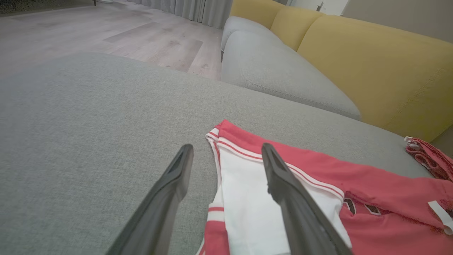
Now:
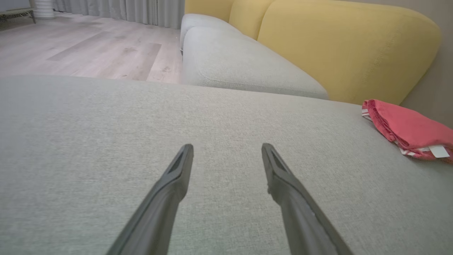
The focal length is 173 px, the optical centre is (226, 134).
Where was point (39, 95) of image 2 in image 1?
[125, 74]
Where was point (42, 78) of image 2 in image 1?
[123, 59]
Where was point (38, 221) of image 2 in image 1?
[141, 164]
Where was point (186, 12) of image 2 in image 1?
[231, 14]
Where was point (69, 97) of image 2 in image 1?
[148, 80]
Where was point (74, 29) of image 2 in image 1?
[127, 16]
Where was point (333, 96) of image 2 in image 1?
[366, 119]
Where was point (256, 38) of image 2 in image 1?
[296, 49]
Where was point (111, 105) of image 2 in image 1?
[181, 91]
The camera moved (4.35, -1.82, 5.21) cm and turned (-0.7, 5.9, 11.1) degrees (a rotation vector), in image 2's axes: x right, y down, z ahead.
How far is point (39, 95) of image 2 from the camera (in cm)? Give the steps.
Match in image 1: (125, 74)
Lens distortion: too large to triangulate
Depth by eye ≈ 25.1 cm
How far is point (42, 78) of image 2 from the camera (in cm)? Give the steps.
Match in image 1: (123, 59)
Lens distortion: too large to triangulate
Depth by eye ≈ 30.4 cm
